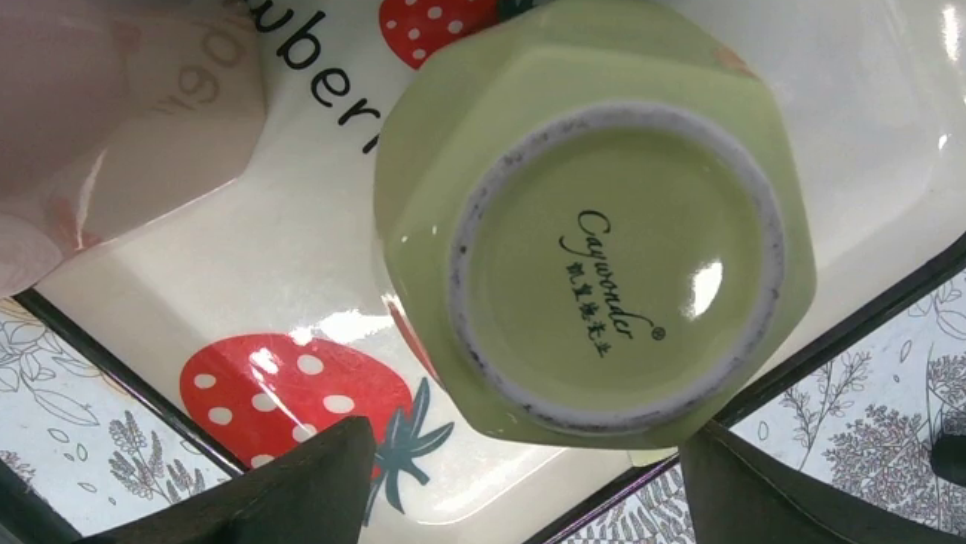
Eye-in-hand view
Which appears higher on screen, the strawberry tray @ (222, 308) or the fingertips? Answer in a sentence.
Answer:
In the photo, the strawberry tray @ (222, 308) appears higher than the fingertips.
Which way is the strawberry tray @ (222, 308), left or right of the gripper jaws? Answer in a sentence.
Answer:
The strawberry tray lies to the gripper's left.
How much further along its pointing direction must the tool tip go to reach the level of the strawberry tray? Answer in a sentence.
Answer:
The remaining forward travel before the fingers are even with the strawberry tray is 5.2 cm.
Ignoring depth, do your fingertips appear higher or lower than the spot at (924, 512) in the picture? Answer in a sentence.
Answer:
In the picture, the fingertips appear higher than the spot at (924, 512).
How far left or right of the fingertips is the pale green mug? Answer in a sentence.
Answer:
Compared with the fingertips, the pale green mug sits off to the side by 1.1 cm right.
